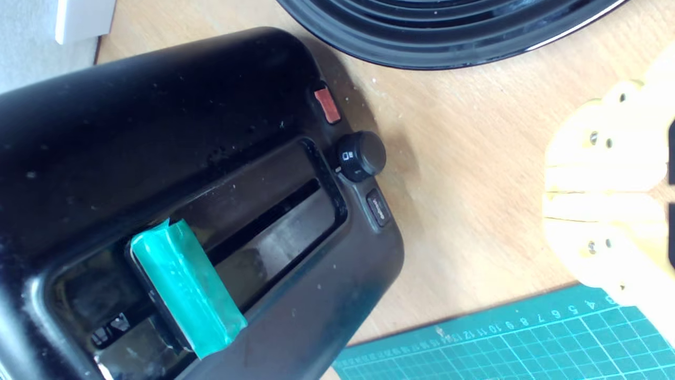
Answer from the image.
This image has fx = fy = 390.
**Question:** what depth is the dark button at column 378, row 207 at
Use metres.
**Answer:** 0.323

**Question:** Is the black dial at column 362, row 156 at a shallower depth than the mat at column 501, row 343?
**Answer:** yes

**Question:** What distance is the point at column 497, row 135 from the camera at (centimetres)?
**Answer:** 29.4

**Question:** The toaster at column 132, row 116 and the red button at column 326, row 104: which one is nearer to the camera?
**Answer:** toaster

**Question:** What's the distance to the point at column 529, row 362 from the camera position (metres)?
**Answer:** 0.371

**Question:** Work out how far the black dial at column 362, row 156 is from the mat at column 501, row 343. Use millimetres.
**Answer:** 238

